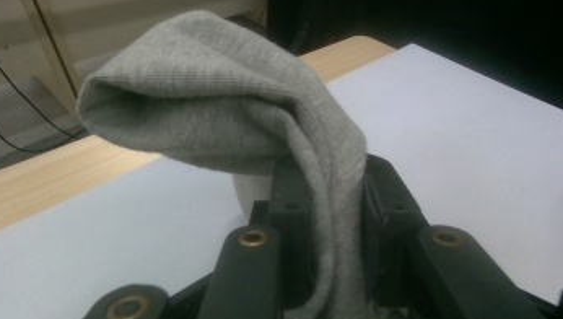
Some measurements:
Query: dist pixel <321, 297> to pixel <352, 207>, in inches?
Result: Approximately 0.9 in.
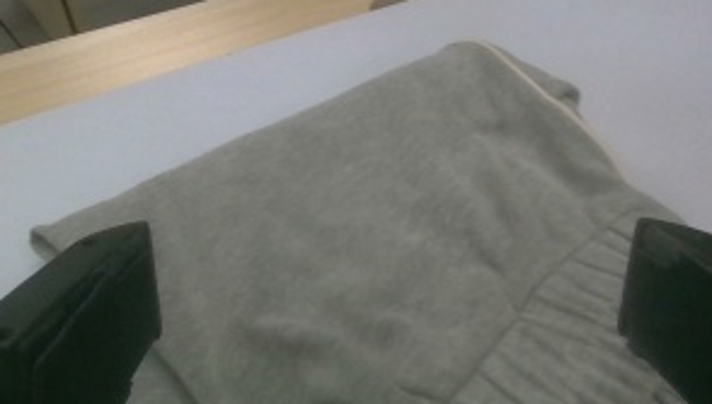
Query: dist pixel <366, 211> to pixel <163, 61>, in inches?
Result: Approximately 7.9 in.
